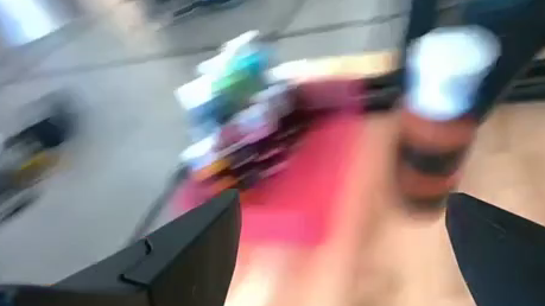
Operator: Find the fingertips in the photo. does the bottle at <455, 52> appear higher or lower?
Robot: Higher.
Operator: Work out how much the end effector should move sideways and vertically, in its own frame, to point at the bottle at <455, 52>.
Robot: Right: 39 mm and up: 39 mm.
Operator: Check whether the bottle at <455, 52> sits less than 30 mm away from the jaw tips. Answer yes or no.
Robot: No.
